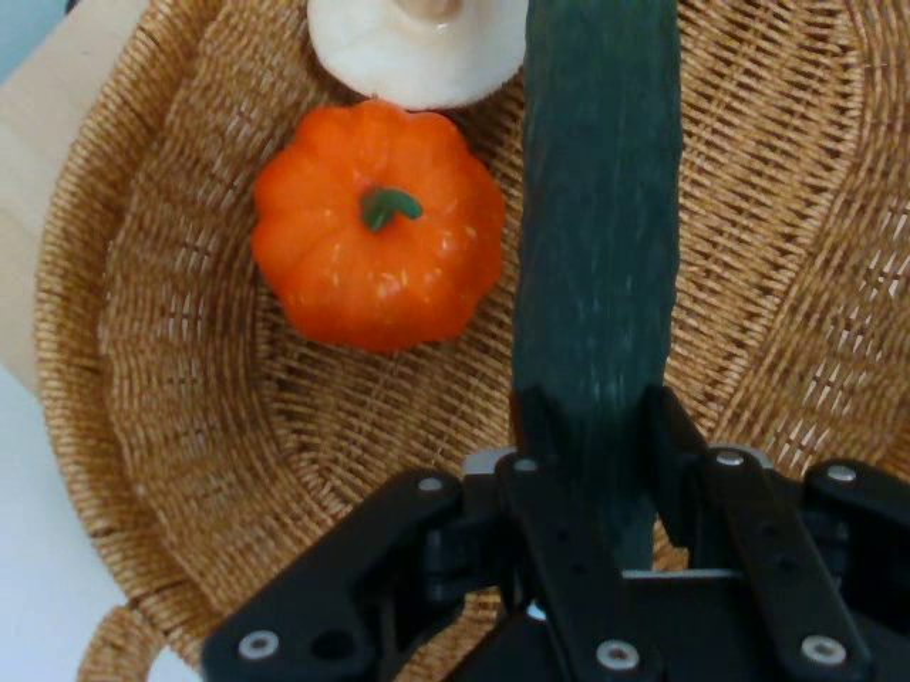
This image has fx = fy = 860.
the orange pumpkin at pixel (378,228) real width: 77 millimetres
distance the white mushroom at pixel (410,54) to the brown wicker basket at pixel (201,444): 149 millimetres
